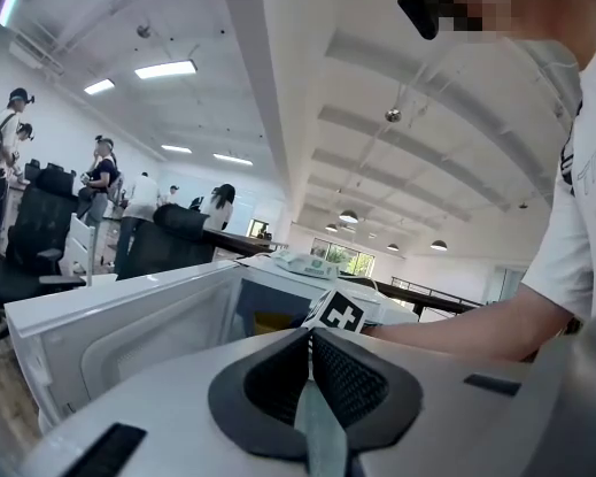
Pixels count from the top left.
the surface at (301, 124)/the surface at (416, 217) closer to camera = surface at (301, 124)
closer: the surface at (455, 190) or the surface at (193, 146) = surface at (455, 190)
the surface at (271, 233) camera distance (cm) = 539
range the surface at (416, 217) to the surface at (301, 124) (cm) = 506
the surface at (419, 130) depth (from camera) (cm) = 254
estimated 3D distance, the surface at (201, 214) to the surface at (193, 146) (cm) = 644
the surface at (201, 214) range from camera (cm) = 87
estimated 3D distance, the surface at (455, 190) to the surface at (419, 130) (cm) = 226
